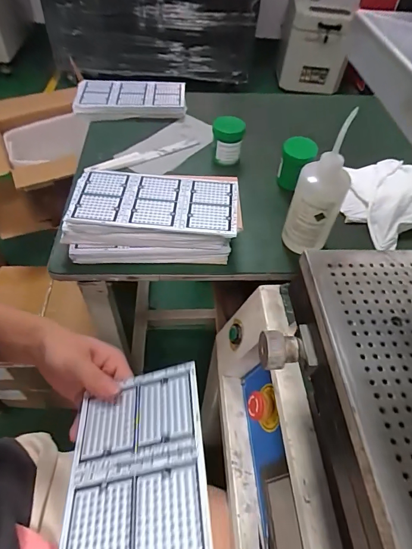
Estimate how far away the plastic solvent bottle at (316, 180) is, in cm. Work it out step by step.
Edge pixels: (357, 106), (294, 253)
Real size ≈ 24.3 cm
Size in pixels = √((357 - 294)² + (253 - 106)²) = 160 px
Focal length ≈ 360 px
Distance = focal length × real size / size in pixels = 360 × 24.3 / 160 = 54.7 cm
